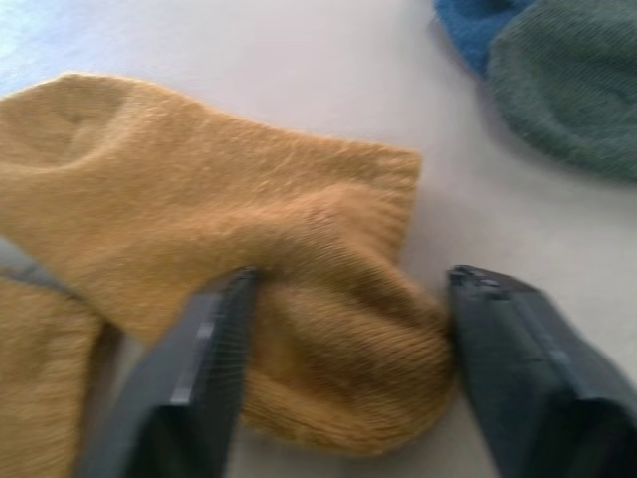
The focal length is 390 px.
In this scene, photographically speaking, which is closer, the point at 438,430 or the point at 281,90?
the point at 438,430

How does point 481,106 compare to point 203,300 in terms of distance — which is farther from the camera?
point 481,106

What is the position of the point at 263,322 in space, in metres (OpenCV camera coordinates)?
(-0.012, 0.020, 0.095)

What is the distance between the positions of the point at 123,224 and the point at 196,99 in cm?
6.0

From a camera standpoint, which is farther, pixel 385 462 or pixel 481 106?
pixel 481 106

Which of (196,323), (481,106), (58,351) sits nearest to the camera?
(196,323)

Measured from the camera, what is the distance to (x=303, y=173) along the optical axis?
0.118 meters

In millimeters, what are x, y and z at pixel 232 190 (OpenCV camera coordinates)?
(-24, -15, 119)

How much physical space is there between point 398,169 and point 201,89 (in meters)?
0.086

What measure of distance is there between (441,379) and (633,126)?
0.288ft

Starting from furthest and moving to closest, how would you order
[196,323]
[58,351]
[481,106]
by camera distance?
[481,106]
[58,351]
[196,323]

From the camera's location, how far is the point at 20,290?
10.4 centimetres

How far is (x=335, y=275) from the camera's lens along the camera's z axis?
92mm

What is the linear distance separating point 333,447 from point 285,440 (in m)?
0.011

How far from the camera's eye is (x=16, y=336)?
9.6 centimetres

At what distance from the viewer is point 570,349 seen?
63 millimetres

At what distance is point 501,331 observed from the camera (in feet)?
0.228

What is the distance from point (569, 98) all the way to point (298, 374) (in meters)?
0.108

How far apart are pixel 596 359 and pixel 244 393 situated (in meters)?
0.066

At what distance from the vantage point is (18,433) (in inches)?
3.33

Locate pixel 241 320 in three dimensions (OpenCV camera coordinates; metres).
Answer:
(-0.015, 0.018, 0.086)

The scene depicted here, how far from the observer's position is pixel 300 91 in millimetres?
145

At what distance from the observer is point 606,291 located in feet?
0.311
